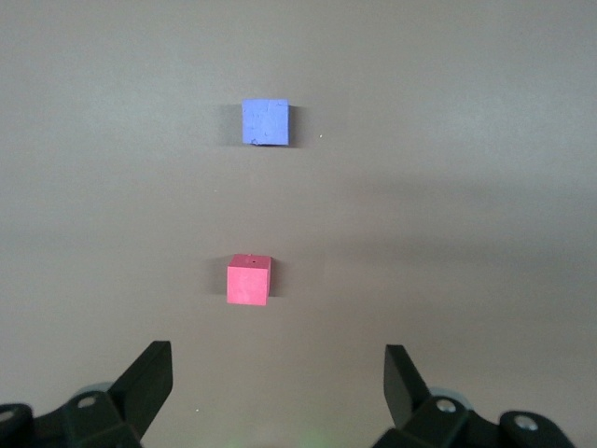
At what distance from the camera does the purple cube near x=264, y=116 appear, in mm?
Approximately 489 millimeters.
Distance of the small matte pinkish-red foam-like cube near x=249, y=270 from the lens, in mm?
Approximately 536 millimeters.
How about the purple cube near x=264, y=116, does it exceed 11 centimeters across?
No.
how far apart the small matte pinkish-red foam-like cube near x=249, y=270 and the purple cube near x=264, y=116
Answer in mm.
Approximately 220 millimeters.
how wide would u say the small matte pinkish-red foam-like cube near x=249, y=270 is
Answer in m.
Approximately 0.06 meters.
